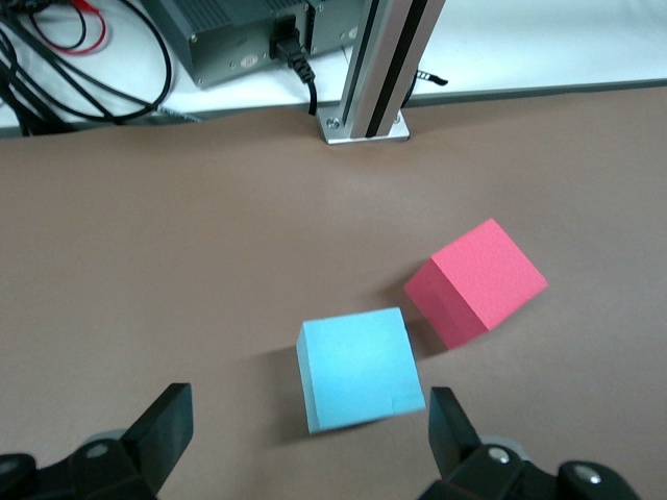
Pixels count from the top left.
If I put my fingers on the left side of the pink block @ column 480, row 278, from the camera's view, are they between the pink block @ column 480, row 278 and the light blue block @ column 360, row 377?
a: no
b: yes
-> b
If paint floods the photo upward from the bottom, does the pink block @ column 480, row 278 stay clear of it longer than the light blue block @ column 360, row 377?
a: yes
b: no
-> a
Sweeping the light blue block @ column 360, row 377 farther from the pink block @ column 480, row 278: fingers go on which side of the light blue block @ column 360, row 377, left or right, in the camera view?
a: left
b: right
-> b
